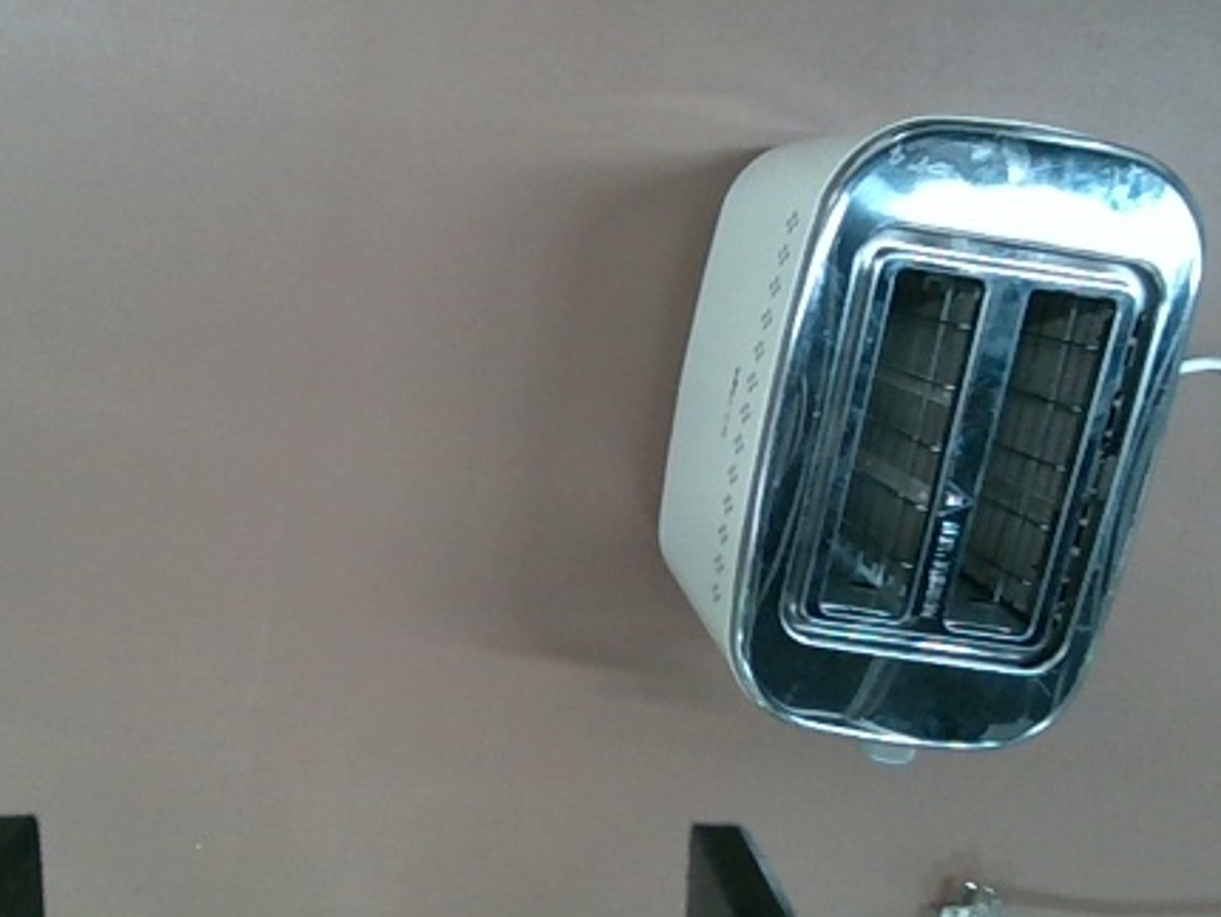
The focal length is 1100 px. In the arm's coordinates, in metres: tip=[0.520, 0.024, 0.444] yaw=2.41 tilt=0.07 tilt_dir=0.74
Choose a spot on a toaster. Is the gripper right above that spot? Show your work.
Toaster: at (941, 322)
Where the gripper would land: (425, 404)
Offset right in the picture ≈ 0.212 m
Offset up in the picture ≈ 0.054 m
Picture right, in the arm's axes = (cos(yaw), sin(yaw)) = (cos(2.41), sin(2.41)) = (-0.744, 0.668)
Picture up, in the arm's axes = (-sin(yaw), cos(yaw)) = (-0.668, -0.744)
Move = offset right · picture right + offset up · picture up = 0.212 · (-0.744, 0.668) + 0.054 · (-0.668, -0.744) = (-0.194, 0.101) m
New position = tip + move = (0.520, 0.024) + (-0.194, 0.101) = (0.326, 0.125) m
Length of the move = √((-0.194)² + 0.101²) = 0.219 m
Lined up (within 0.02 m)? 0.219 ≥ 0.02, so no
